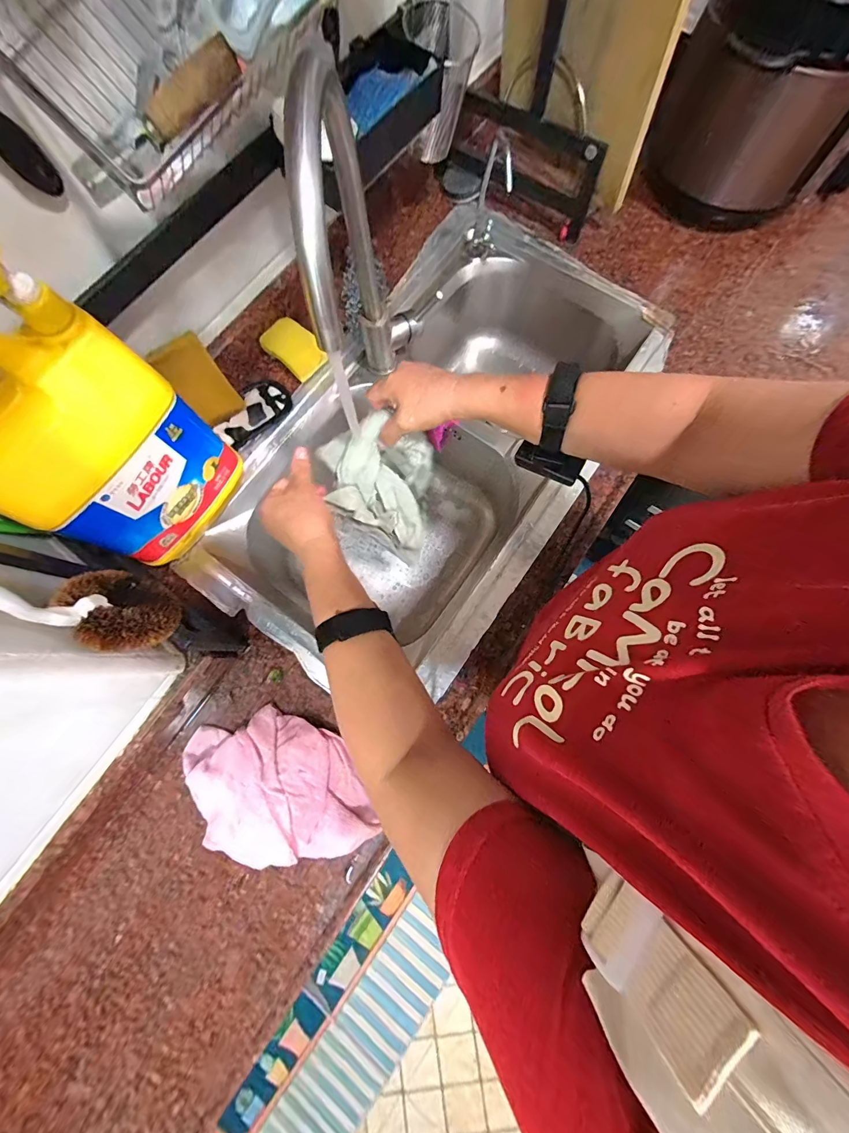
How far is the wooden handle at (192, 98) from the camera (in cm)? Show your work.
Edge pixels: (145, 132), (234, 53)
Real size ≈ 9.3 cm
Apparent size = √((234 − 145)² + (132 − 53)²) = 119 px
Focal length ≈ 380 px
Distance from the camera = focal length × real size / apparent size = 380 × 9.3 / 119 = 29.7 cm
